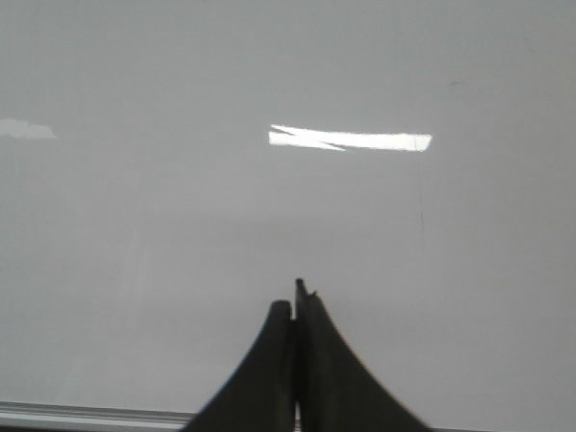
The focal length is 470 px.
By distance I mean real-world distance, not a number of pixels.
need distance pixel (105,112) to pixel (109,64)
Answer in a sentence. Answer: The actual distance between pixel (105,112) and pixel (109,64) is close to 3.4 centimeters.
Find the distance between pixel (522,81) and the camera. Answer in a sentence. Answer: Pixel (522,81) is at a depth of 32.1 centimeters.
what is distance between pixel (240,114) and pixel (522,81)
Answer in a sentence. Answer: The segment joining pixel (240,114) and pixel (522,81) has a length of 19.3 centimeters.
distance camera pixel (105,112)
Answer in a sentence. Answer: In this image, the depth of pixel (105,112) is roughly 34.0 centimeters.
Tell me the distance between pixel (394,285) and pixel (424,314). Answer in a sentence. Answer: The straight-line distance between pixel (394,285) and pixel (424,314) is 2.7 centimeters.
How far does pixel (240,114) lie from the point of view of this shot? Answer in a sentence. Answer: The camera depth at pixel (240,114) is 33.4 centimeters.
